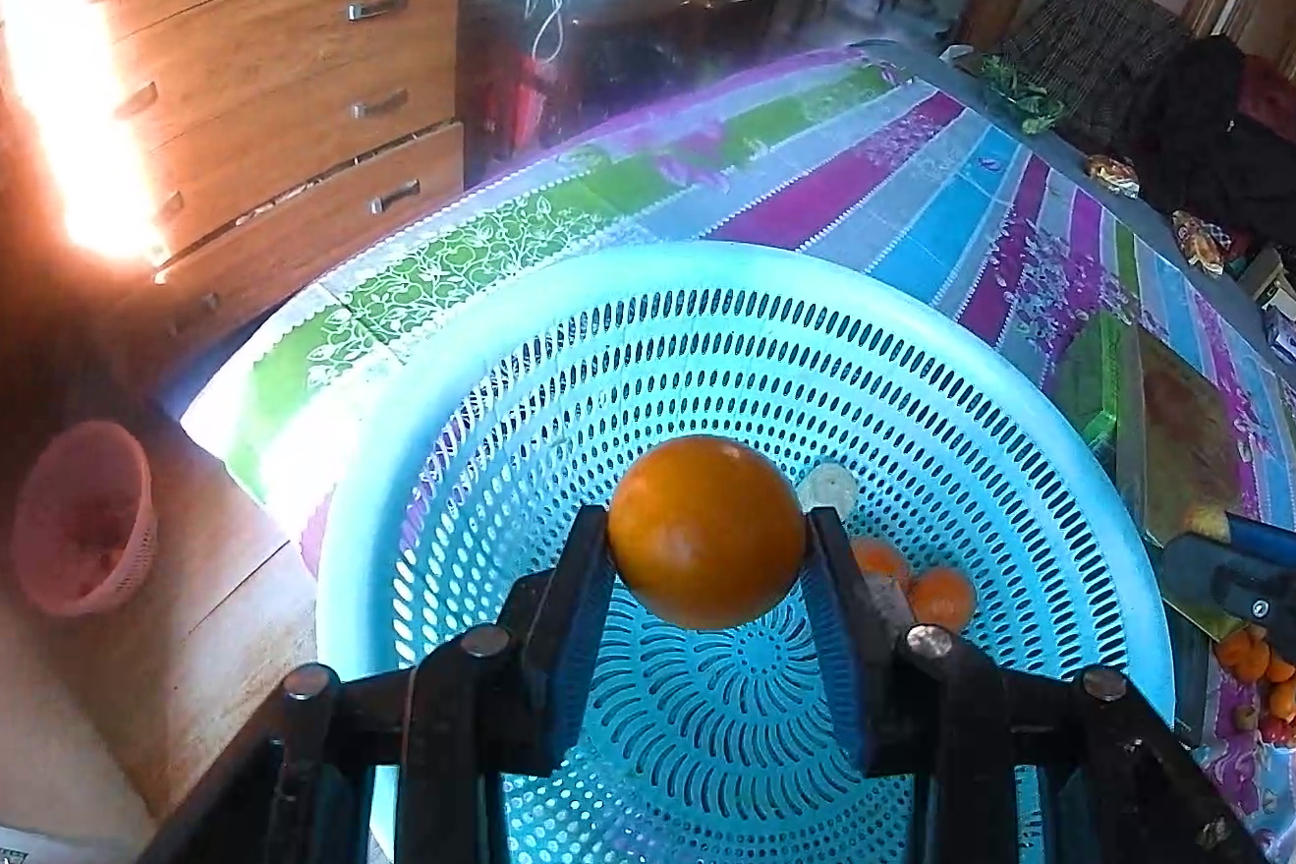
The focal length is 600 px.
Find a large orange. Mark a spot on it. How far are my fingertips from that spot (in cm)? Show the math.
Where the fingertips would meet: at (696, 539), depth ≈ 13.1 cm
Large orange: at (704, 518), depth ≈ 10.3 cm
Ahead = object depth − fingertip depth = 10.3 − 13.1 = -2.8 cm
Right of the fingertips ≈ 0.2 cm
Down from the fingertips ≈ -1.1 cm
Total distance = √(ahead² + right² + down²) = √((-2.8)² + 0.2² + (-1.1)²) = 3.0 cm
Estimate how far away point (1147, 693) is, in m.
0.186
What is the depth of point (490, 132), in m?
1.224
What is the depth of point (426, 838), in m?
0.043
